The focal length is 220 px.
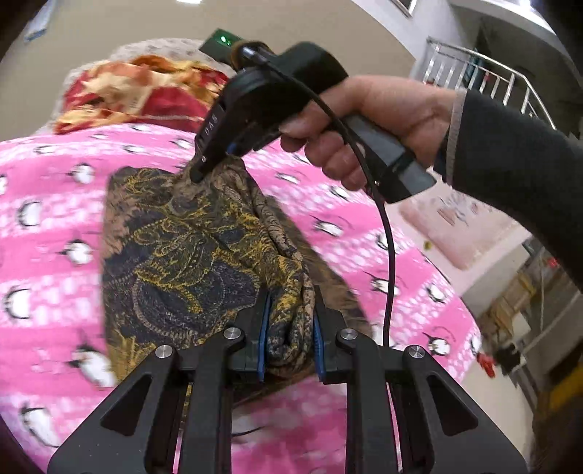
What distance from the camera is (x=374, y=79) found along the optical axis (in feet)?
0.383

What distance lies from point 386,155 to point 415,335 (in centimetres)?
25.4

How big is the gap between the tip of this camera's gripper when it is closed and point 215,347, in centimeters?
6.8

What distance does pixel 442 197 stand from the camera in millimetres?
520

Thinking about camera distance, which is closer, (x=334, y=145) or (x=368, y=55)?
(x=334, y=145)

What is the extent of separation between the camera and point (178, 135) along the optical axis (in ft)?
1.376

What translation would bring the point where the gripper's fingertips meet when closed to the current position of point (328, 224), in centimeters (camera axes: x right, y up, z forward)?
(7.0, 6.1, 25.5)

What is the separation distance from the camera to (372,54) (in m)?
1.272

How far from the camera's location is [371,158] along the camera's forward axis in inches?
5.50

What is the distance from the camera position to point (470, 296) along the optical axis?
1263 millimetres

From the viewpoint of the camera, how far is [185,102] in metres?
0.612

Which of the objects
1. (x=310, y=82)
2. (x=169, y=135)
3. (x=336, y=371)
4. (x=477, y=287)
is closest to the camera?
(x=336, y=371)

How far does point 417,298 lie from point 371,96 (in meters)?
0.312

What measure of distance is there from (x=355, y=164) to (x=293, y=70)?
78 mm

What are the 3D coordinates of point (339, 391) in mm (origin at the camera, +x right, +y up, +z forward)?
(46, -139, 168)

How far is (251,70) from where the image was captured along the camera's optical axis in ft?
0.375

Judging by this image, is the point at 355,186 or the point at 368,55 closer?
the point at 355,186

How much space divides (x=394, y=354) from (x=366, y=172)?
115 millimetres

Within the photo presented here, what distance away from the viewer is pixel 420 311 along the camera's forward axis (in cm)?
29.5

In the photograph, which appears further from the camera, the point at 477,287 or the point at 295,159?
the point at 477,287

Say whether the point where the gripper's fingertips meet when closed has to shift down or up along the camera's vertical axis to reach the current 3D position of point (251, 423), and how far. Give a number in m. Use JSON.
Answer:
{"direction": "down", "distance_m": 0.104}

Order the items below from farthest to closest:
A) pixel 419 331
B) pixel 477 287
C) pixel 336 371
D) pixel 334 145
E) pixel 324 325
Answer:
pixel 477 287, pixel 419 331, pixel 334 145, pixel 324 325, pixel 336 371

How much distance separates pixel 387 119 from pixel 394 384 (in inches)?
5.95

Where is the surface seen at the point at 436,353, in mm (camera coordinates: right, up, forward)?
(215, -166, 244)

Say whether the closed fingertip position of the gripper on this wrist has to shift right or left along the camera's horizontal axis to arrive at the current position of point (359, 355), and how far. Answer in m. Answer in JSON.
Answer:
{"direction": "right", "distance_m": 0.023}

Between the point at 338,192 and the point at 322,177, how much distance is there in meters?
0.050

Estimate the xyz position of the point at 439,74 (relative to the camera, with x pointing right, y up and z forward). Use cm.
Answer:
(161.6, 177.2, 149.1)
